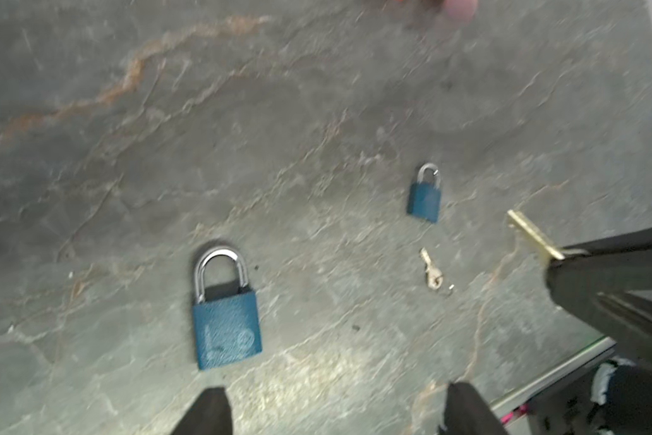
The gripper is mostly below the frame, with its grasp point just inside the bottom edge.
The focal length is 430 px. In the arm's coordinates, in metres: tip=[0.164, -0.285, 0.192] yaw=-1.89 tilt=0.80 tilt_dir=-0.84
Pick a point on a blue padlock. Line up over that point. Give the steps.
Blue padlock: pixel (227, 337)
Going straight down, the gripper lands at: (187, 322)
Error right in the picture ≈ 0.021 m
Error up in the picture ≈ -0.008 m
Picture right, in the arm's axes = (cos(yaw), sin(yaw)) = (cos(-1.89), sin(-1.89)) = (-0.314, -0.949)
Picture up, in the arm's axes = (-sin(yaw), cos(yaw)) = (0.949, -0.314)
Move = error right × picture right + error up × picture up = 0.021 × (-0.314, -0.949) + (-0.008) × (0.949, -0.314) = (-0.014, -0.017) m
Target = tip + move = (0.164, -0.285) + (-0.014, -0.017) = (0.150, -0.302) m
Distance to move = √((-0.014)² + (-0.017)²) = 0.022 m
Lined up to begin with (within 0.02 m)? 0.022 ≥ 0.02, so no
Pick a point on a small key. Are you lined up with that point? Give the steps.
Small key: pixel (429, 266)
Going straight down, the gripper lands at: (187, 322)
Error right in the picture ≈ 0.178 m
Error up in the picture ≈ 0.029 m
Picture right, in the arm's axes = (cos(yaw), sin(yaw)) = (cos(-1.89), sin(-1.89)) = (-0.314, -0.949)
Picture up, in the arm's axes = (-sin(yaw), cos(yaw)) = (0.949, -0.314)
Move = error right × picture right + error up × picture up = 0.178 × (-0.314, -0.949) + 0.029 × (0.949, -0.314) = (-0.028, -0.178) m
Target = tip + move = (0.164, -0.285) + (-0.028, -0.178) = (0.136, -0.463) m
Distance to move = √((-0.028)² + (-0.178)²) = 0.180 m
Lined up (within 0.02 m)? 0.180 ≥ 0.02, so no
